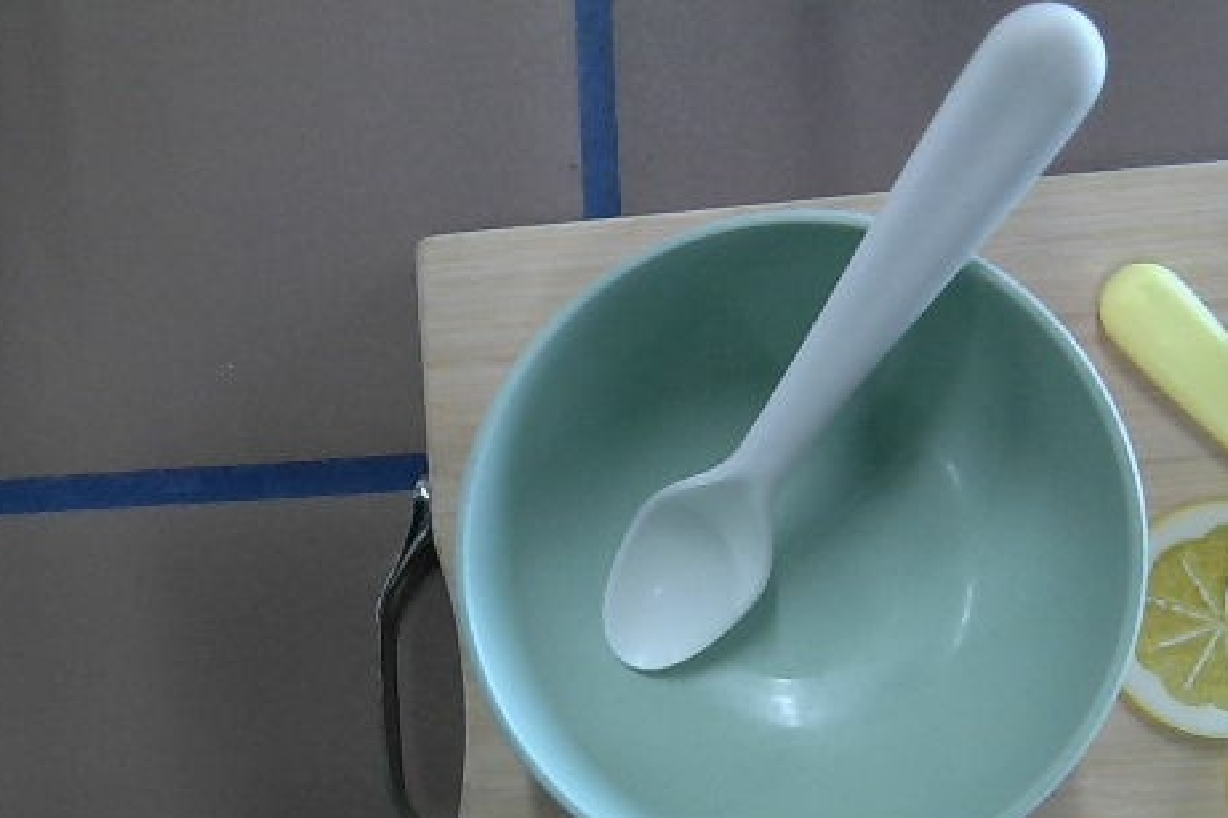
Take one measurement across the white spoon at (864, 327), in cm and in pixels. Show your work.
Actual span ≈ 16.2 cm
Endpoints: (621, 659), (1091, 18)
Span in pixels = √((1091 − 621)² + (659 − 18)²) = 795 px
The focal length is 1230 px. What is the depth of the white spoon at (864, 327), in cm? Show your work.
Distance from the camera = focal length × actual span ÷ span in pixels = 1230 × 16.2 ÷ 795 = 25.1 cm
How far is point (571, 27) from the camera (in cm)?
33.6
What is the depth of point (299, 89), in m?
0.34
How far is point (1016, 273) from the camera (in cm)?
31.6
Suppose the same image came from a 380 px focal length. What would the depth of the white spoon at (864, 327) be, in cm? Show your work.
Distance from the camera = focal length × actual span ÷ span in pixels = 380 × 16.2 ÷ 795 = 7.7 cm
